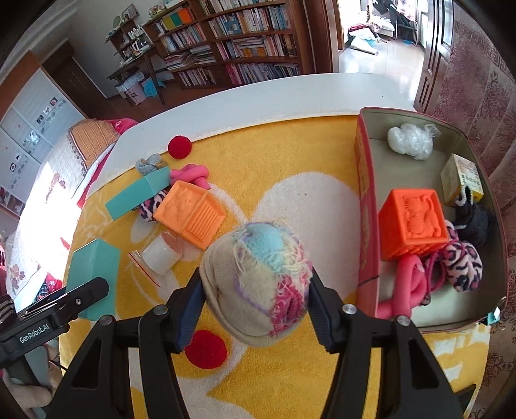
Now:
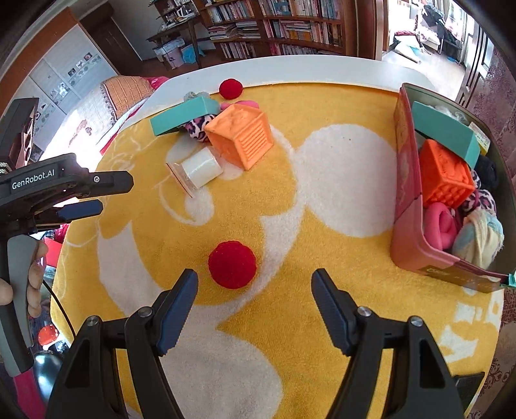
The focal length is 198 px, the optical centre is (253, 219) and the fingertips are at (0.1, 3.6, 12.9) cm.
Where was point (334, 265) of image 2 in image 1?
[298, 339]
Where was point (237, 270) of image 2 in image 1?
[211, 355]
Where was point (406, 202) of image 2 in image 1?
[367, 273]
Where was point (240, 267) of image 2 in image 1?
[213, 353]
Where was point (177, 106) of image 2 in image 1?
[126, 191]
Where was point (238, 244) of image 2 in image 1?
[207, 332]
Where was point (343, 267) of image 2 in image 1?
[307, 339]
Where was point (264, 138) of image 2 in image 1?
[214, 215]
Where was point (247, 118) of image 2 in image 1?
[191, 201]
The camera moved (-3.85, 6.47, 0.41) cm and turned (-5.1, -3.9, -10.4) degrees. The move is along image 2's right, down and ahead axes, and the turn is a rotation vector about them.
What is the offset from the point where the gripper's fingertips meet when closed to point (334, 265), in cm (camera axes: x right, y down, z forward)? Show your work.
Same point in image 1: (298, 339)
Lens distortion: too large to triangulate
Depth by eye ≈ 16.2 cm
Right of the camera ≈ 7.1 cm
Down from the camera ≈ 4.1 cm
From the fingertips = (right, down, depth) - fingertips = (7.1, 4.1, 16.2) - (0.1, 3.6, 12.9) = (7.0, 0.5, 3.3) cm
If I closed now, would that point be between the fingertips? no
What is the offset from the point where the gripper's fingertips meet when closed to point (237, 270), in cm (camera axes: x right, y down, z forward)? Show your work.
Same point in image 1: (211, 355)
Lens distortion: too large to triangulate
Depth by eye ≈ 15.4 cm
Right of the camera = (x - centre x) * depth / focal length = (237 - 253) * 15.4 / 198 = -1.2 cm
Down from the camera = (y - centre y) * depth / focal length = (270 - 219) * 15.4 / 198 = 4.0 cm
From the fingertips = (right, down, depth) - fingertips = (-1.2, 4.0, 15.4) - (0.1, 3.6, 12.9) = (-1.3, 0.4, 2.5) cm
If I closed now, would that point be between the fingertips? no
